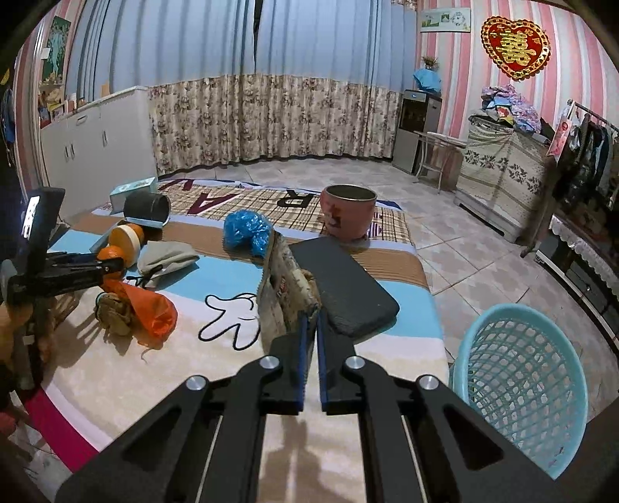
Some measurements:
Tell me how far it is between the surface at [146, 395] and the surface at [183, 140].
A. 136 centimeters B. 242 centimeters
B.
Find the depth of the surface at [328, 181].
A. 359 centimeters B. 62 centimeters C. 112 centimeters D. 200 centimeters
D.
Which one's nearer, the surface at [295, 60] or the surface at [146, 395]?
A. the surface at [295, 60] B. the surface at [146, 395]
B.
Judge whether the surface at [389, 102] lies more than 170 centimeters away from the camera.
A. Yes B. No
A.
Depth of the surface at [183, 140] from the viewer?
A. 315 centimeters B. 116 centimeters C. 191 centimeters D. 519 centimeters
C.
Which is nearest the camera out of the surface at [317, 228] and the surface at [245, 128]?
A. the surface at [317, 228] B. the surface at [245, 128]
A.
